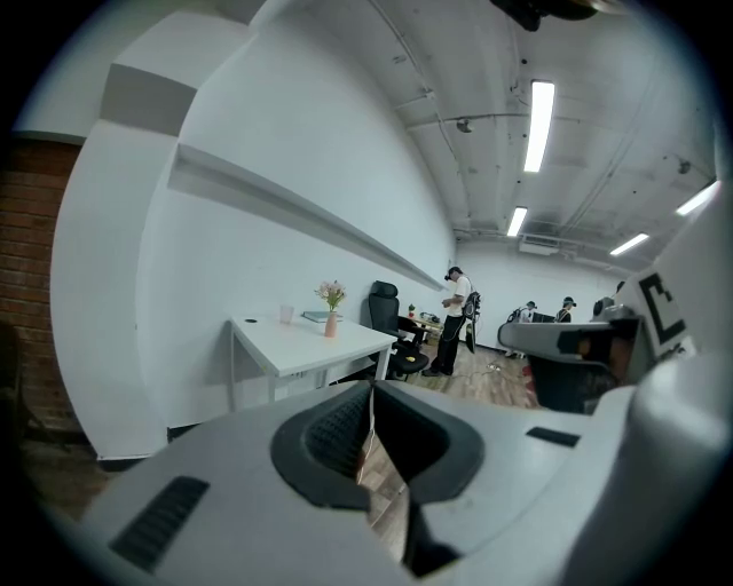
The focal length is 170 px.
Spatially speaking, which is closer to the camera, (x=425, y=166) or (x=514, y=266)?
(x=425, y=166)

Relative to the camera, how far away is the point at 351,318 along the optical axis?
1.59 meters

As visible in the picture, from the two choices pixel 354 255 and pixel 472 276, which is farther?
pixel 472 276

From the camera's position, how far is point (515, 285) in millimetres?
3816

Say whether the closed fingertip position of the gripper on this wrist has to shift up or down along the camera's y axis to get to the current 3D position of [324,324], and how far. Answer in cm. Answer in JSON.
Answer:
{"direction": "down", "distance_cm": 13.9}

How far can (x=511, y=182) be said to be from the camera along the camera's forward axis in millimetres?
2068

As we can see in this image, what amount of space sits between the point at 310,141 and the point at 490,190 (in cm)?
322.4

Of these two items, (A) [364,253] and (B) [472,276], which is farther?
(B) [472,276]

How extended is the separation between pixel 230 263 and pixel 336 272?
0.75 m

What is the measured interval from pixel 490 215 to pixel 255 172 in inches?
172.74

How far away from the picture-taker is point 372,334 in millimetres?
1029

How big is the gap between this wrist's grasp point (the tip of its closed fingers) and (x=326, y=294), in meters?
0.77

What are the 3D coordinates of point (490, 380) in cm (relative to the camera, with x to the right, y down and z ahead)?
(194.0, 137.9, 222.6)

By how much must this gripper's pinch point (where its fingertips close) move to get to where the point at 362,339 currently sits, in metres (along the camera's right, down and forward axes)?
(-0.038, 0.194, 0.801)

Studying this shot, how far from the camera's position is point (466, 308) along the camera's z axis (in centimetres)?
217.4

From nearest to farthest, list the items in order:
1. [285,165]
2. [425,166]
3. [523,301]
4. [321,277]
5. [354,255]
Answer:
[285,165]
[321,277]
[354,255]
[425,166]
[523,301]

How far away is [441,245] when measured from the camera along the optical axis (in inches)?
127.37

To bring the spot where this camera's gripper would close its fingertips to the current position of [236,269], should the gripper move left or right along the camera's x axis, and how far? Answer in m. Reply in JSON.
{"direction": "left", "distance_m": 0.684}

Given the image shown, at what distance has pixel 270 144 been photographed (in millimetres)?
608

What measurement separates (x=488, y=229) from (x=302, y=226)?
4703 millimetres

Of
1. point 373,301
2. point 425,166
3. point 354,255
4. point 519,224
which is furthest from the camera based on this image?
point 519,224

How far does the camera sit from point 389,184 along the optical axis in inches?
58.01

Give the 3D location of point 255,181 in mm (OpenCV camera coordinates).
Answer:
(-552, -555, 674)

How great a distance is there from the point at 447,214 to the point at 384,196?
266.4cm

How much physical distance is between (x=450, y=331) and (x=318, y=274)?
1950 millimetres

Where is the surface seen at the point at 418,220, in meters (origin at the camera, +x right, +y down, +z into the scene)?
(0.666, -0.970, 2.128)

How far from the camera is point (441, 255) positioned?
10.906ft
